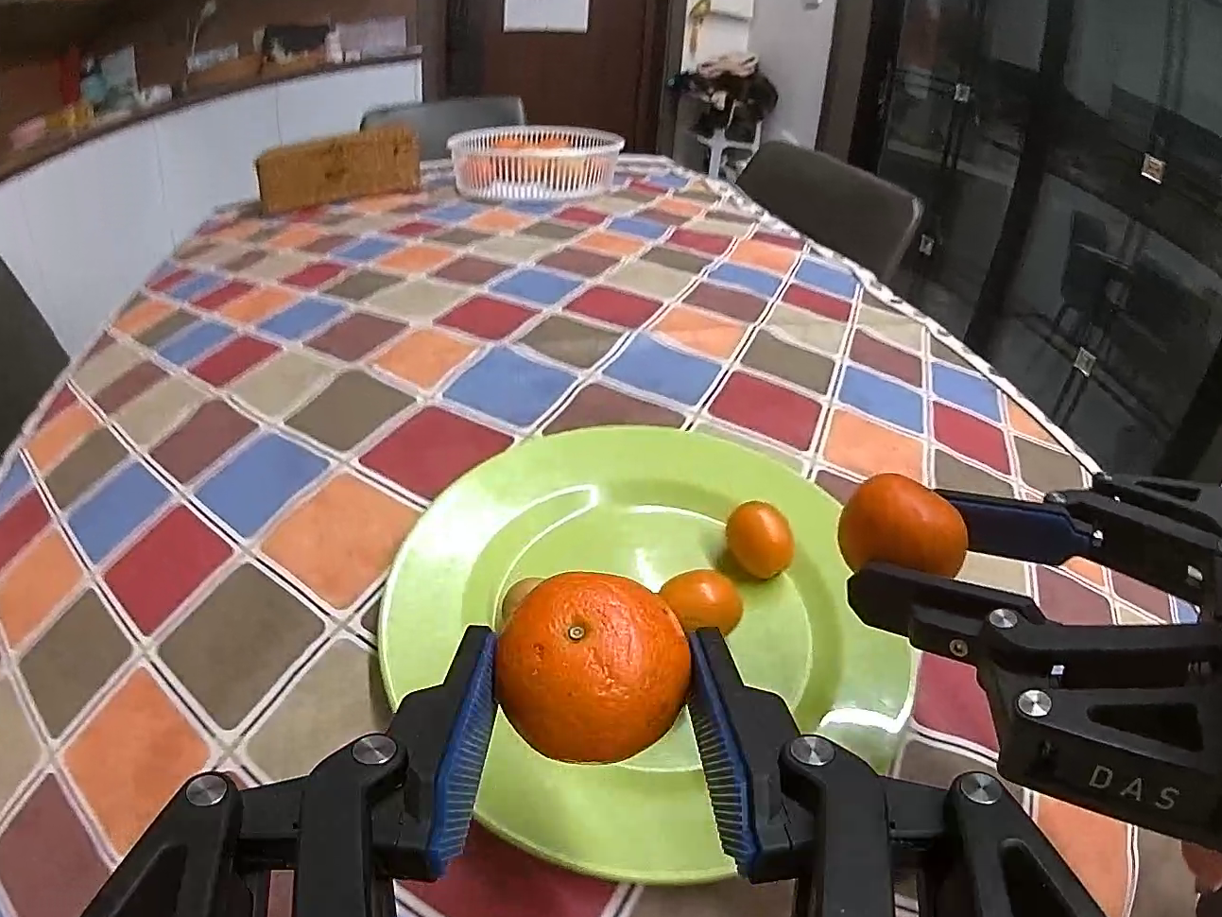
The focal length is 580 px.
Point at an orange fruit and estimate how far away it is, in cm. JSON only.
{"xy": [590, 660], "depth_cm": 10.1}
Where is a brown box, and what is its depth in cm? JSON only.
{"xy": [374, 161], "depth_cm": 72.1}
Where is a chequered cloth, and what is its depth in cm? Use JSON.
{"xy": [160, 592], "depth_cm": 23.0}
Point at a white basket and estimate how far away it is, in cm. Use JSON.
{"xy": [495, 173], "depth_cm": 72.5}
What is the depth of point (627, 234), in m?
0.62
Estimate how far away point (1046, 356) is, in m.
1.07
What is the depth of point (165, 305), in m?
0.48
